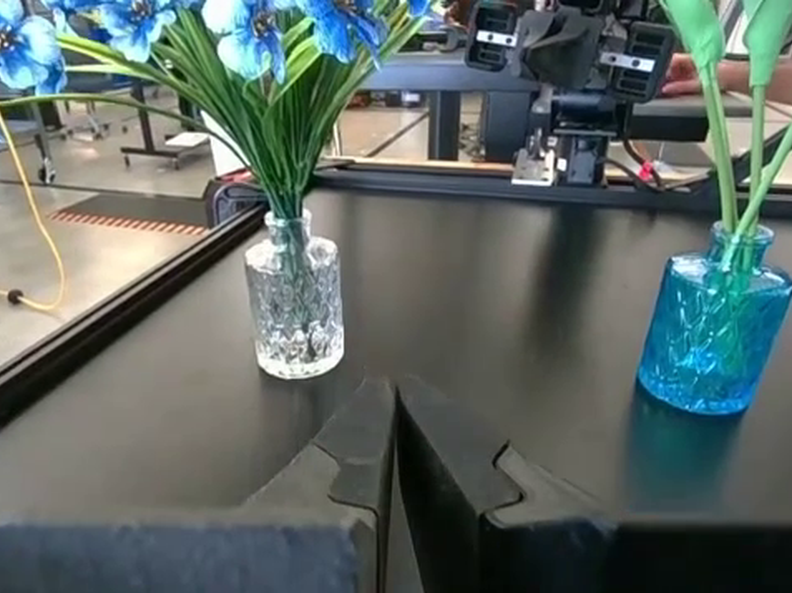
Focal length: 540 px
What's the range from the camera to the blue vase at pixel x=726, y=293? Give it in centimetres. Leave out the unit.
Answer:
29.0
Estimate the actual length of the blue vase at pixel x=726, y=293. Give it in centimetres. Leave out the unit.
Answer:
10.5
